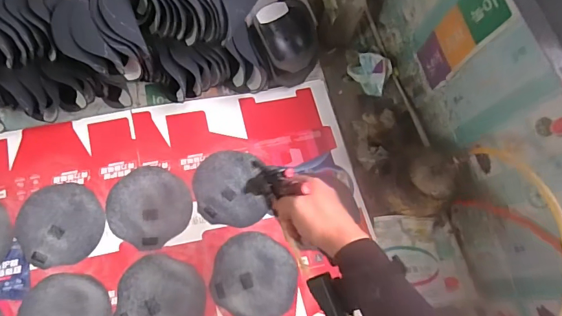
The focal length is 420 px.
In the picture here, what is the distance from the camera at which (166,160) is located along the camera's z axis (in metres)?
0.780

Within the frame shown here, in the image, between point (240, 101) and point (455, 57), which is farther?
point (240, 101)

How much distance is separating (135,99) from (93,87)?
8.9 cm

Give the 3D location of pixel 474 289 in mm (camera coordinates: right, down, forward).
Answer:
(349, 241, 820)

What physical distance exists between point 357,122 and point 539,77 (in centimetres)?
32.4

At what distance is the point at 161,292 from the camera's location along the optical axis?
2.266ft

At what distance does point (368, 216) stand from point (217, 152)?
1.022 feet

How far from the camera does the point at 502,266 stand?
0.763 m

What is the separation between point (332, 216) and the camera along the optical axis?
504 millimetres

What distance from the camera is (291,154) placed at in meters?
0.838

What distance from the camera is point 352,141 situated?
2.848 ft

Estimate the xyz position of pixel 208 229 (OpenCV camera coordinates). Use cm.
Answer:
(-13.3, 13.0, 74.3)

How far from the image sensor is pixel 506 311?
0.772 metres

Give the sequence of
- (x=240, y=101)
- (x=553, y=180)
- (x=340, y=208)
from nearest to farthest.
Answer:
(x=340, y=208)
(x=553, y=180)
(x=240, y=101)

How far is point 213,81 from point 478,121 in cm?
47.7

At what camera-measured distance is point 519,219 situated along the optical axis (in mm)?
712

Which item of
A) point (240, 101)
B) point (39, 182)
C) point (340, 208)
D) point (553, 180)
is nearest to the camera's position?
point (340, 208)

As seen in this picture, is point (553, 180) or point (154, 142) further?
point (154, 142)

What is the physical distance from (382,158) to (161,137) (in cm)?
43.4

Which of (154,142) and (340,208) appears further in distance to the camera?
(154,142)

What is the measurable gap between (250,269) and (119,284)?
22.6 centimetres

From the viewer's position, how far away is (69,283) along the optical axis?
0.669m

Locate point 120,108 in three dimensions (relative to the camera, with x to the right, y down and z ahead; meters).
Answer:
(-0.328, -0.099, 0.812)
